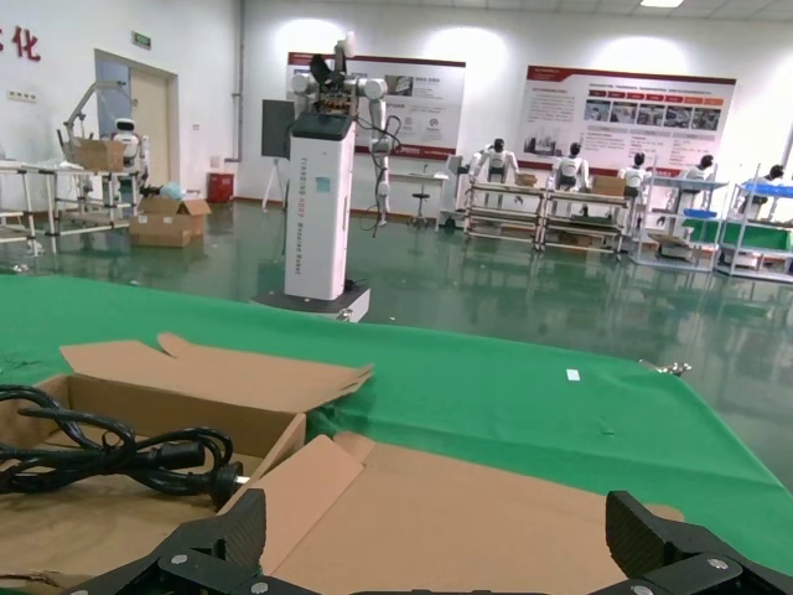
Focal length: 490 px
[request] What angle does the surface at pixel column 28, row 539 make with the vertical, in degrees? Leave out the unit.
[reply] 85
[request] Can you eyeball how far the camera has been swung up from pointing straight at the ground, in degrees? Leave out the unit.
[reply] 73
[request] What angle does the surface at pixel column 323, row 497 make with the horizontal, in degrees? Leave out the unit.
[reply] 41
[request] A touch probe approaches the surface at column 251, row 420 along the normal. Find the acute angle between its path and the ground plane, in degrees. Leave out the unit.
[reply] 5
